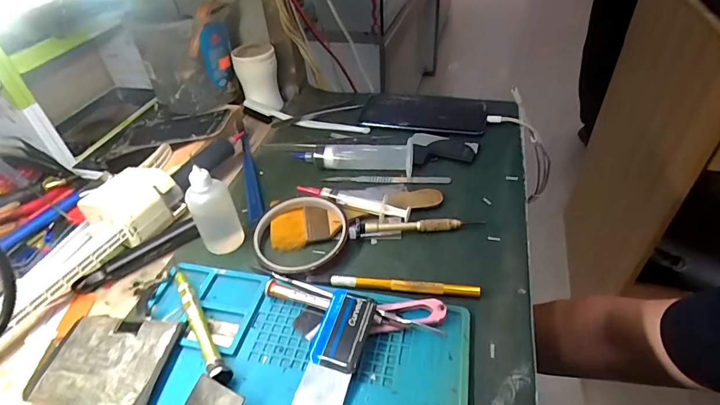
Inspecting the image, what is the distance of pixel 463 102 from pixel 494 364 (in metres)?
0.336

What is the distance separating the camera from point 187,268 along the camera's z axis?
34.4 cm

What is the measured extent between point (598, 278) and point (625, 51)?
0.533 metres

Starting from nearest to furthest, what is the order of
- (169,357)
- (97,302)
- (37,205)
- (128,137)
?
1. (169,357)
2. (97,302)
3. (37,205)
4. (128,137)

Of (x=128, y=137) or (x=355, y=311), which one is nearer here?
(x=355, y=311)

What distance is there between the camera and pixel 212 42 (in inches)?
19.35

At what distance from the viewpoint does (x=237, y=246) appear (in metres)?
0.366

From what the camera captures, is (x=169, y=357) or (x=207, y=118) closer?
(x=169, y=357)

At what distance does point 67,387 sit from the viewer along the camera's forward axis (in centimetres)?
26.7

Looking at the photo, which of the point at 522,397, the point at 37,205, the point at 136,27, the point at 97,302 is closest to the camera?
the point at 522,397

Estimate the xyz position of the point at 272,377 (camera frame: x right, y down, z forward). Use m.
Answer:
(-0.059, 0.118, 0.273)

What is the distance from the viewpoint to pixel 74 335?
297mm

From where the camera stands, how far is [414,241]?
356mm

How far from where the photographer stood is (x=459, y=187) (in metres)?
0.404

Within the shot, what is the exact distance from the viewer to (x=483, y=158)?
1.413ft

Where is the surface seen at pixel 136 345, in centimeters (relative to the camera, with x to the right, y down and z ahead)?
(-15.7, 10.1, 28.6)

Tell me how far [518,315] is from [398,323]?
8.8cm

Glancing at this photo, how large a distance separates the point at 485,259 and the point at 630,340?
19.6 cm

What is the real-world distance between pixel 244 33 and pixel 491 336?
497 mm

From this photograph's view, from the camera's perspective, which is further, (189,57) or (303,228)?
(189,57)

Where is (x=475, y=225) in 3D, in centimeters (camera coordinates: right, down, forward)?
(10.3, 2.1, 36.0)

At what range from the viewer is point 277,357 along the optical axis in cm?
28.5

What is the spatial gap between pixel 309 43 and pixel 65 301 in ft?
1.203
